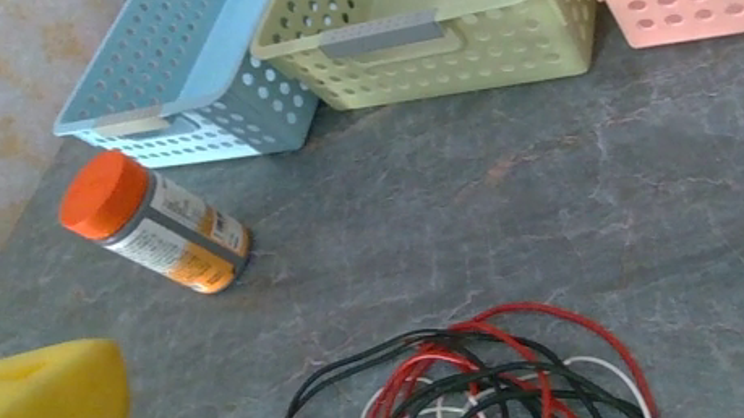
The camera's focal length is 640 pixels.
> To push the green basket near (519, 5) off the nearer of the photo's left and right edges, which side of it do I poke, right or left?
left
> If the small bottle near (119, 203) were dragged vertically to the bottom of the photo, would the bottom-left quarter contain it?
yes
